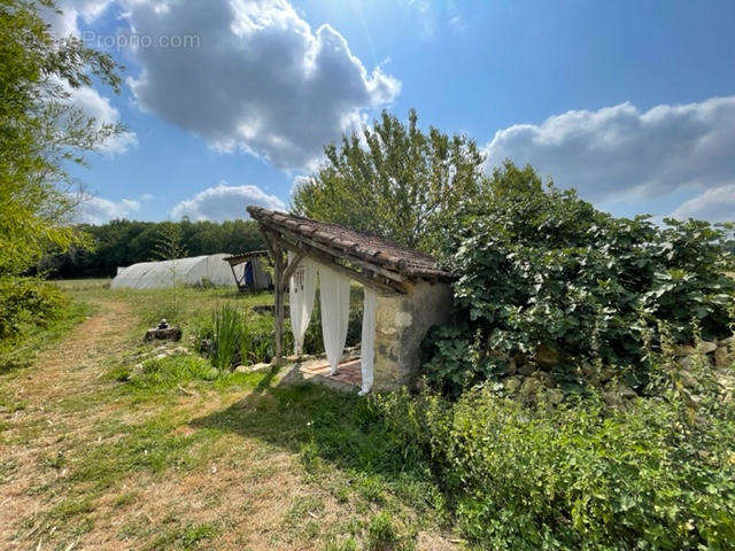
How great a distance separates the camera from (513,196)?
5.46 meters

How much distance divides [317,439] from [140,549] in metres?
1.71

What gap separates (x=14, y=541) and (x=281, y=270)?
4514 millimetres

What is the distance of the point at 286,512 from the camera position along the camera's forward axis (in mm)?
2482

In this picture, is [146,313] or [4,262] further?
[146,313]

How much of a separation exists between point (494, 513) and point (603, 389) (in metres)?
2.04

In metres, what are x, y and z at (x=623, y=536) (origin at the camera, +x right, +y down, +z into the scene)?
(1.48, 1.51, 1.77)

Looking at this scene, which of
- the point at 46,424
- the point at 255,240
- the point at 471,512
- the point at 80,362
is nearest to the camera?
the point at 471,512

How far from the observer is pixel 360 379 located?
210 inches

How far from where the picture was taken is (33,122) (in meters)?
3.94

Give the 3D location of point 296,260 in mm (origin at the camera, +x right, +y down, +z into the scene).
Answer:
(-1324, -291, 5727)

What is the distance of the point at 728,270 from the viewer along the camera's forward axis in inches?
134

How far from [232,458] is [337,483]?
1.22 metres

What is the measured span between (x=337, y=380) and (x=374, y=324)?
4.54 feet

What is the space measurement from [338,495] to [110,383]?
478 centimetres

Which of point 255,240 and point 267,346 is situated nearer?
point 267,346

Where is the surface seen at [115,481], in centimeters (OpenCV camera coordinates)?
(-237, 194, 287)

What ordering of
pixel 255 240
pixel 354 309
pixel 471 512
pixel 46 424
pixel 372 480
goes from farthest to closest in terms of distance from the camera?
pixel 255 240, pixel 354 309, pixel 46 424, pixel 372 480, pixel 471 512

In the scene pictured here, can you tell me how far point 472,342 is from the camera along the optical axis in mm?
4375

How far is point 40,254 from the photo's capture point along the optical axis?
16.6 ft

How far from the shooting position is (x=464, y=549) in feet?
6.93

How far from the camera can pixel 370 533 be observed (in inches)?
87.5

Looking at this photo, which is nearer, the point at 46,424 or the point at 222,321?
the point at 46,424
